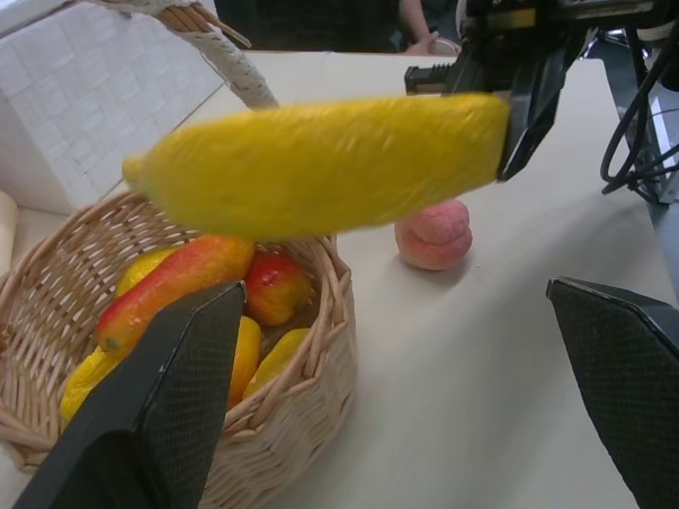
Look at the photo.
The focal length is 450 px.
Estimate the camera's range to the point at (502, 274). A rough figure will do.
Around 35 centimeters.
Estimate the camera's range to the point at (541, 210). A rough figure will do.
Around 40 centimeters.
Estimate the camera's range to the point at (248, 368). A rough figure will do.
Around 26 centimeters.
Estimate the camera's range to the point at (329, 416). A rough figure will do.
Around 23 centimeters.
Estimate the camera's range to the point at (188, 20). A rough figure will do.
Around 18 centimeters.
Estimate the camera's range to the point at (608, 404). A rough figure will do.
Around 8 centimeters.
